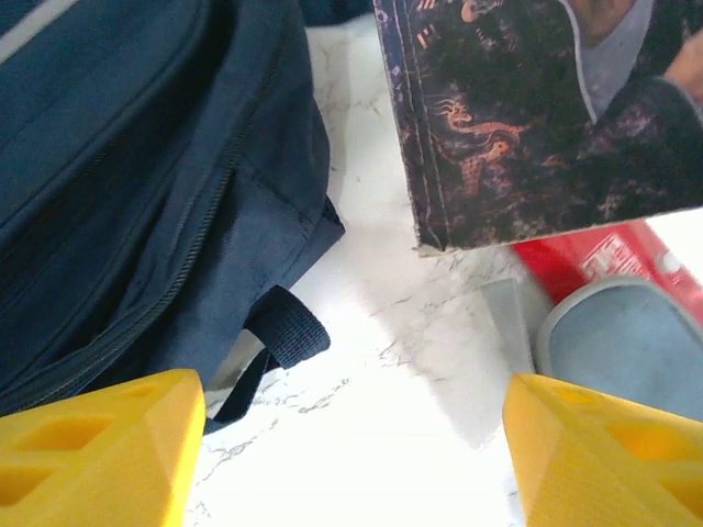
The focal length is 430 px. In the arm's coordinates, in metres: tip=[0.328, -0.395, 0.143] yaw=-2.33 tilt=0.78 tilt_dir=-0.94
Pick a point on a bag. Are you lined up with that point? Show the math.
Bag: at (132, 187)
Going straight down, the gripper lands at: (311, 380)
Error right in the image ≈ -0.076 m
Error up in the image ≈ 0.071 m
Image right, in the arm's axes = (cos(yaw), sin(yaw)) = (cos(-2.33), sin(-2.33)) = (-0.688, -0.725)
Image up, in the arm's axes = (-sin(yaw), cos(yaw)) = (0.725, -0.688)
Move = error right * image right + error up * image up = -0.076 * (-0.688, -0.725) + 0.071 * (0.725, -0.688) = (0.104, 0.006) m
New position = tip + move = (0.328, -0.395) + (0.104, 0.006) = (0.432, -0.389) m
Distance to move = sqrt(0.104^2 + 0.006^2) = 0.104 m
Lined up (within 0.02 m)? 0.104 >= 0.02, so no
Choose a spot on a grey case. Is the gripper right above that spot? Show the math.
Grey case: at (627, 339)
Going straight down, the gripper lands at: (311, 380)
Error right in the image ≈ 0.147 m
Error up in the image ≈ 0.021 m
Image right, in the arm's axes = (cos(yaw), sin(yaw)) = (cos(-2.33), sin(-2.33)) = (-0.688, -0.725)
Image up, in the arm's axes = (-sin(yaw), cos(yaw)) = (0.725, -0.688)
Move = error right * image right + error up * image up = 0.147 * (-0.688, -0.725) + 0.021 * (0.725, -0.688) = (-0.086, -0.121) m
New position = tip + move = (0.328, -0.395) + (-0.086, -0.121) = (0.242, -0.516) m
Distance to move = sqrt((-0.086)^2 + (-0.121)^2) = 0.148 m
Lined up (within 0.02 m)? 0.148 >= 0.02, so no
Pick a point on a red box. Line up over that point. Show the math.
Red box: at (616, 259)
Going straight down, the gripper lands at: (311, 380)
Error right in the image ≈ 0.172 m
Error up in the image ≈ 0.069 m
Image right, in the arm's axes = (cos(yaw), sin(yaw)) = (cos(-2.33), sin(-2.33)) = (-0.688, -0.725)
Image up, in the arm's axes = (-sin(yaw), cos(yaw)) = (0.725, -0.688)
Move = error right * image right + error up * image up = 0.172 * (-0.688, -0.725) + 0.069 * (0.725, -0.688) = (-0.068, -0.172) m
New position = tip + move = (0.328, -0.395) + (-0.068, -0.172) = (0.260, -0.567) m
Distance to move = sqrt((-0.068)^2 + (-0.172)^2) = 0.185 m
Lined up before moving (within 0.02 m)? 0.185 >= 0.02, so no
